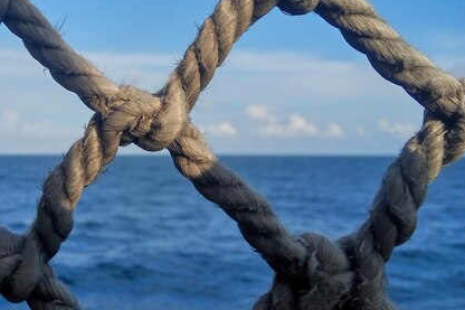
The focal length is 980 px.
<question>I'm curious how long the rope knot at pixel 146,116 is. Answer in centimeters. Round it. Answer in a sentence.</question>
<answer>It comes to about 5 cm.</answer>
